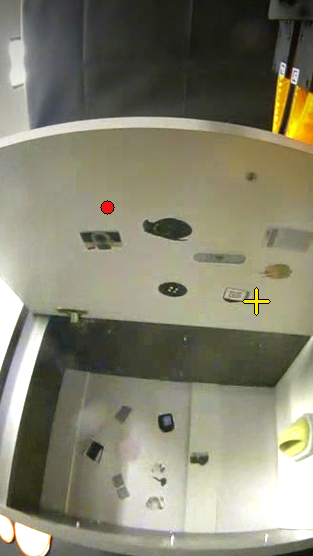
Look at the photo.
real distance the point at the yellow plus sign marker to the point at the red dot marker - 26.7 centimeters.
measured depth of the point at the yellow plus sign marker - 41.9 centimeters.
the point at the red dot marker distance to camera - 31.7 centimeters.
